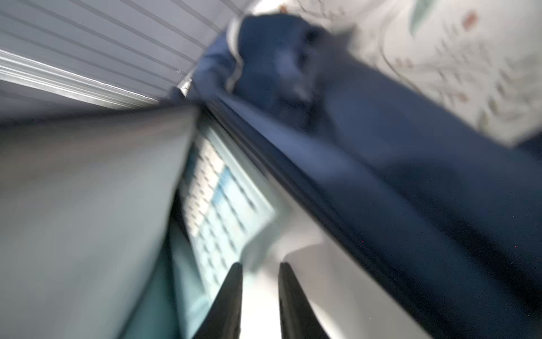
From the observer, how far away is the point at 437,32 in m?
0.127

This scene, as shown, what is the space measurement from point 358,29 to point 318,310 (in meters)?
0.207

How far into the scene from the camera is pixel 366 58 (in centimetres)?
15.7

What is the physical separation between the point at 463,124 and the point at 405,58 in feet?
0.191

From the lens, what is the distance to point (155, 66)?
0.477 m

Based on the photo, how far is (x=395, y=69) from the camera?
14.2 cm

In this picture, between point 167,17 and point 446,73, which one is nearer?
point 446,73

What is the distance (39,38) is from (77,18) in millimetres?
123

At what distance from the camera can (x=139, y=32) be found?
1.236 ft

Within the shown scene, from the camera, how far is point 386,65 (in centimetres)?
14.6

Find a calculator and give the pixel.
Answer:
(223, 199)

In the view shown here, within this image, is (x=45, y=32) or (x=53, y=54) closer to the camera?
(x=45, y=32)

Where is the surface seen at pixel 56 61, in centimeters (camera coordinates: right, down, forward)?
(-48.6, -23.1, 44.9)

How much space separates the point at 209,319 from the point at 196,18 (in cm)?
43.1

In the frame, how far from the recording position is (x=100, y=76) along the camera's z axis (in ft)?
1.666

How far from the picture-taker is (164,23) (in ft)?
1.179

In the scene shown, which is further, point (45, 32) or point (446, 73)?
point (45, 32)

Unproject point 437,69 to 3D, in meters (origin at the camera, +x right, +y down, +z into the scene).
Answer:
(0.115, -0.059, 0.125)
